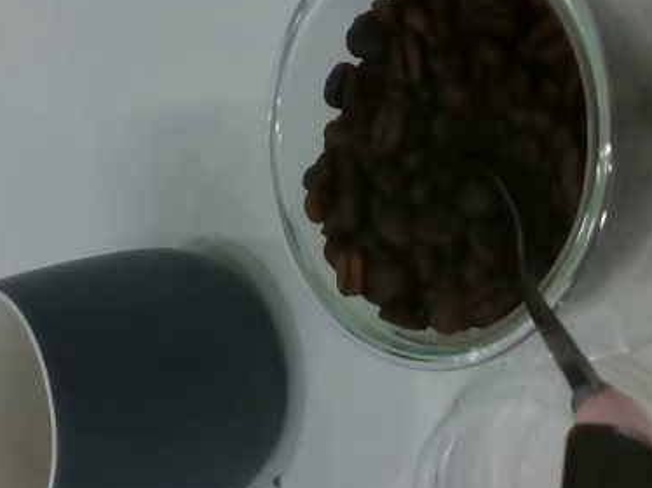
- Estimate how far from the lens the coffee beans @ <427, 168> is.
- 21.7 centimeters
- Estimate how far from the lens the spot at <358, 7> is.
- 22.3 centimeters
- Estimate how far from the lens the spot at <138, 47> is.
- 40.2 centimeters
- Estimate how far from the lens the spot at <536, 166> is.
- 20.4 centimeters
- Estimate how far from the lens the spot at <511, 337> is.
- 20.7 centimeters
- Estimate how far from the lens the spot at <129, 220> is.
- 41.3 centimeters
